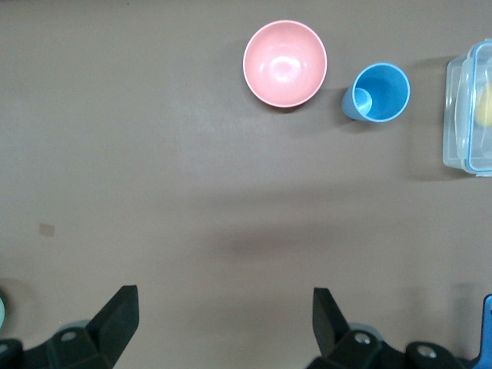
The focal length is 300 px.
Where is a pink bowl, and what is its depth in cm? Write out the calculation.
Pixel: (284, 61)
Endpoints: (254, 93), (315, 33)
Size in pixels = √((315 − 254)² + (93 − 33)²) = 86 px
Real size ≈ 13.5 cm
Distance from the camera = focal length × real size ÷ size in pixels = 300 × 13.5 ÷ 86 = 47.1 cm
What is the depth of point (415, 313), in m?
0.576
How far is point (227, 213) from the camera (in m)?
0.564
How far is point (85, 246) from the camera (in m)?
0.580
